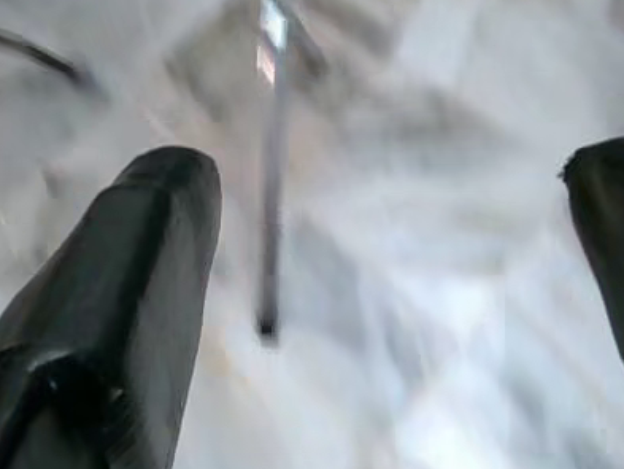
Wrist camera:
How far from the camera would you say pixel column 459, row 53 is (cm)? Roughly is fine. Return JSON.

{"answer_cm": 104}

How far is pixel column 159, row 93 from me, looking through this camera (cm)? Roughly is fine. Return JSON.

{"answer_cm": 99}

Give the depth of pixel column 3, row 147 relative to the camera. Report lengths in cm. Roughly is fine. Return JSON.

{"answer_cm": 93}

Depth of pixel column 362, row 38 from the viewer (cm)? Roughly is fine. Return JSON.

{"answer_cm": 106}

